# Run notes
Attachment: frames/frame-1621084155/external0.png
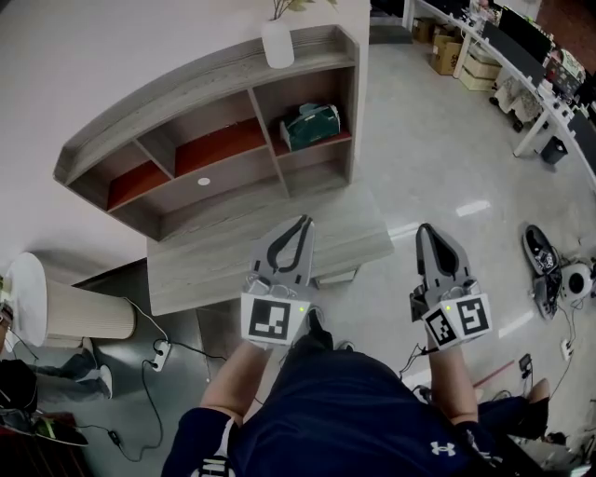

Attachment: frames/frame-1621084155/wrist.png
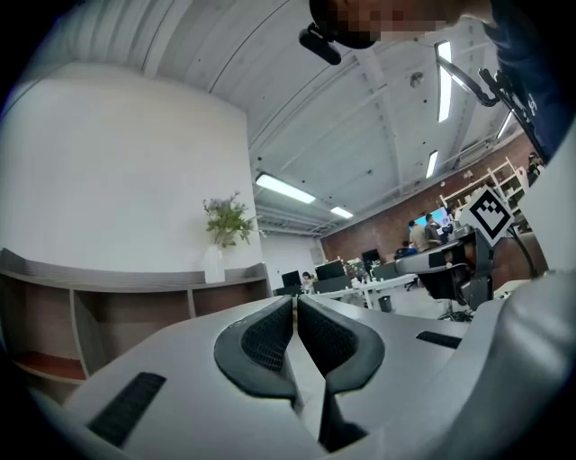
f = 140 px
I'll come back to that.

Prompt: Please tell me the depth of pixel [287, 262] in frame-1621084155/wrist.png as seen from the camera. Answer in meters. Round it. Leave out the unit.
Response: 4.3

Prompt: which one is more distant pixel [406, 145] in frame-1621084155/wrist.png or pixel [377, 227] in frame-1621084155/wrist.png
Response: pixel [377, 227] in frame-1621084155/wrist.png

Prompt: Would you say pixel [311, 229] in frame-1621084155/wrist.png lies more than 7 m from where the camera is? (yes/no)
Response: No

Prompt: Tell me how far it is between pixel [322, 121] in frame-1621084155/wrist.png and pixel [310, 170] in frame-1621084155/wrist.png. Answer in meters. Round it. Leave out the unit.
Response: 0.9

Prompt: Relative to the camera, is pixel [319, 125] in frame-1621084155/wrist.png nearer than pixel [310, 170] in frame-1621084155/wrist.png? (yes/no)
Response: Yes

